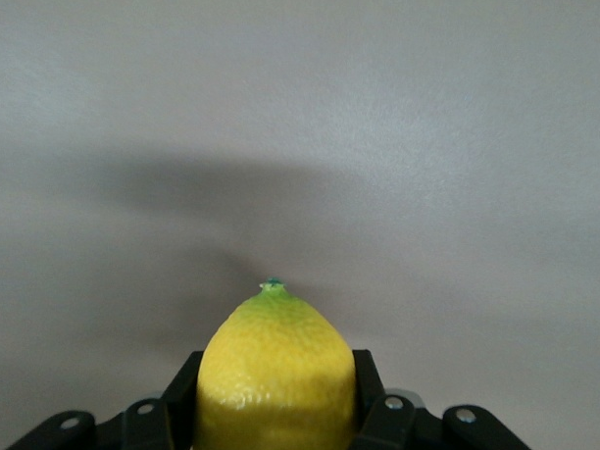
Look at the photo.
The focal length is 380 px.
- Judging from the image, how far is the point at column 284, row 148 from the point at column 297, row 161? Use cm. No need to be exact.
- 1 centimetre
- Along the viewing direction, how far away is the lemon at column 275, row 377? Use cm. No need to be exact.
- 11 centimetres
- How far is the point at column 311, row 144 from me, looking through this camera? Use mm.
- 231 millimetres
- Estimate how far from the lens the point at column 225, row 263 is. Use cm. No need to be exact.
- 24 centimetres
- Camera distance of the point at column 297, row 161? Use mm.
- 233 millimetres
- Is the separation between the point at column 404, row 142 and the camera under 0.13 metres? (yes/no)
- no
